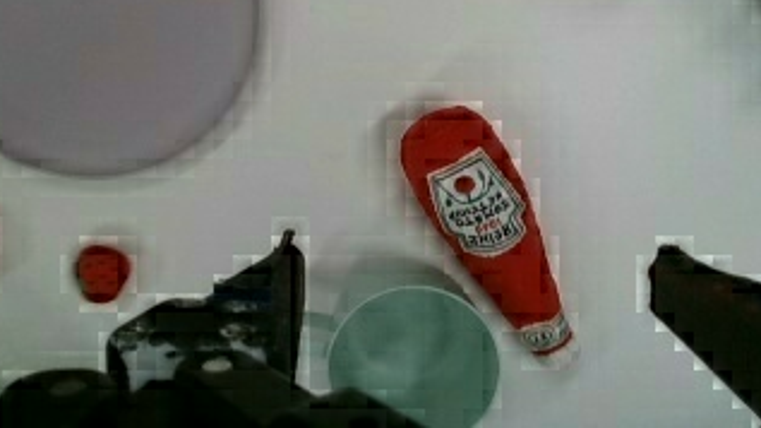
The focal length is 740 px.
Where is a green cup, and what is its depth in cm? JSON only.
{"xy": [414, 357], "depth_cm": 53.7}
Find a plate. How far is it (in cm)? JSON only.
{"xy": [80, 6], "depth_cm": 50.5}
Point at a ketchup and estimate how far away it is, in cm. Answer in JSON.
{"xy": [486, 224], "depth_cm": 49.3}
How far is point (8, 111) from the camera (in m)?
0.51
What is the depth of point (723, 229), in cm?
53.5
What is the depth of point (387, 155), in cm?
53.5
